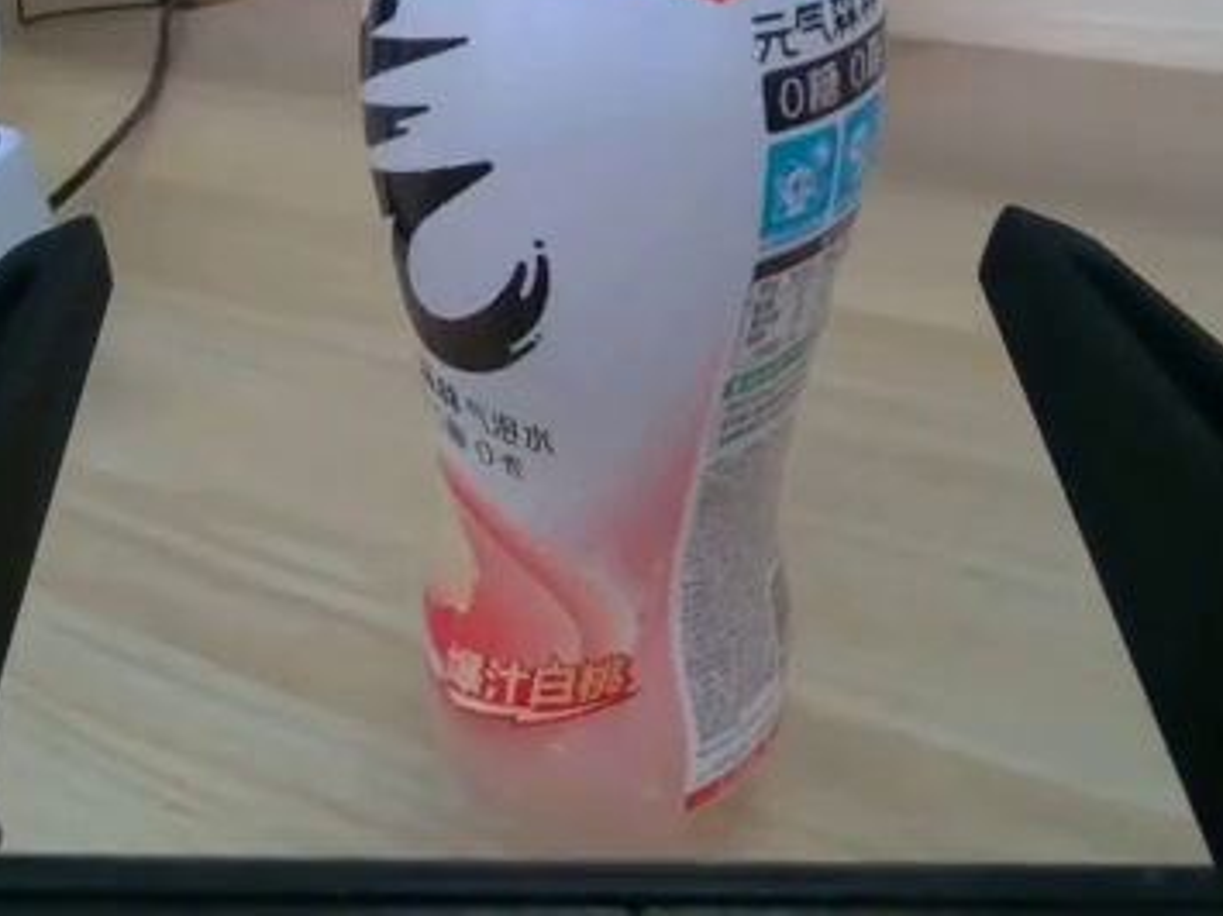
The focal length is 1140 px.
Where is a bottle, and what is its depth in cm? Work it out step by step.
Position in the image: (618, 266)
Endpoints: (391, 241), (845, 241)
Apparent span = 845 - 391 = 454 px
Real span ≈ 5.5 cm
Distance from the camera = focal length × real span / apparent span = 1140 × 5.5 / 454 = 13.8 cm
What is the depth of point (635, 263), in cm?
12.5
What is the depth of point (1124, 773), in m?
0.215
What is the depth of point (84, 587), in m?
0.271
